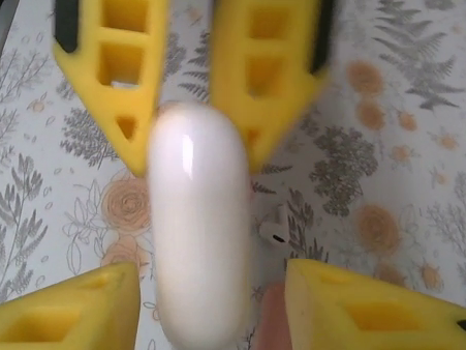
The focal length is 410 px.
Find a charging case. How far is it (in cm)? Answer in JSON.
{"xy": [195, 230], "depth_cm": 8.6}
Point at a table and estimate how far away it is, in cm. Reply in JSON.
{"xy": [412, 85], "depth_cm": 40.2}
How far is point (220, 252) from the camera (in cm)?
8.7
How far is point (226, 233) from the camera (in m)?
0.088
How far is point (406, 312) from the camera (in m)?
0.068
